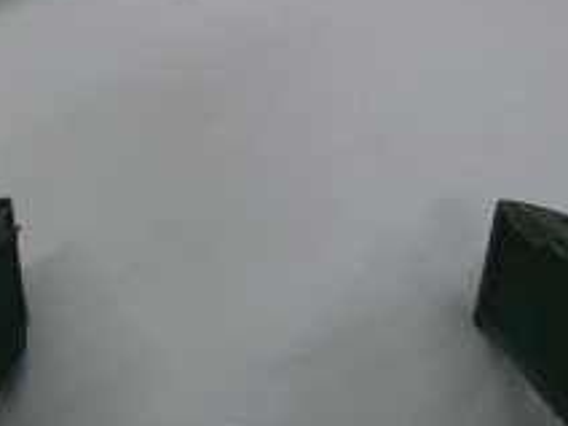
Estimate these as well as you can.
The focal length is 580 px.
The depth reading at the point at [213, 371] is 3.9 in.
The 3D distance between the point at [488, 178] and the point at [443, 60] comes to 1.2 in.
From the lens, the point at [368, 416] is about 3.9 in away.
